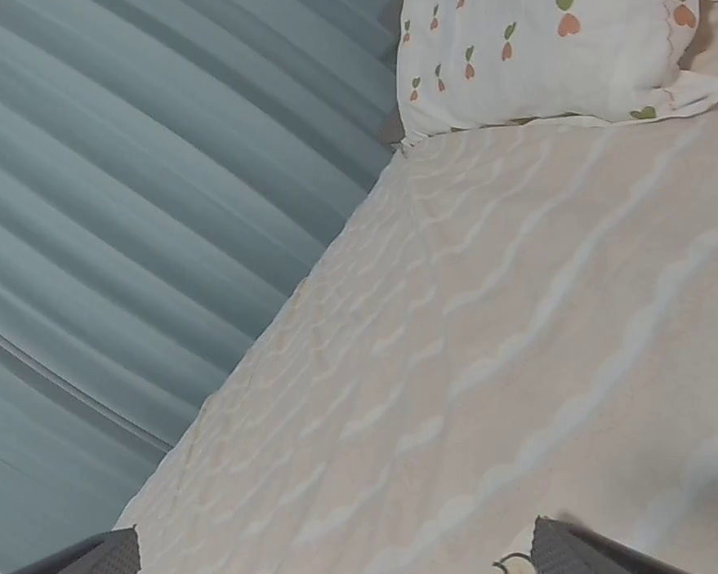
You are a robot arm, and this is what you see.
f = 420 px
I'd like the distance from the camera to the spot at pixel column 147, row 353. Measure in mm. 1326 millimeters
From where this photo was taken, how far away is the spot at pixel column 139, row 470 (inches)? 57.1 inches
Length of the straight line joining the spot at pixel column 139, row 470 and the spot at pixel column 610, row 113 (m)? 1.793 meters
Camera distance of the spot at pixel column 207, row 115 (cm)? 115.1 centimeters
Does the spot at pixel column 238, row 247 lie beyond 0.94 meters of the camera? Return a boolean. true
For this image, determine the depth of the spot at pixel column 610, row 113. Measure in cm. 32.3 centimeters
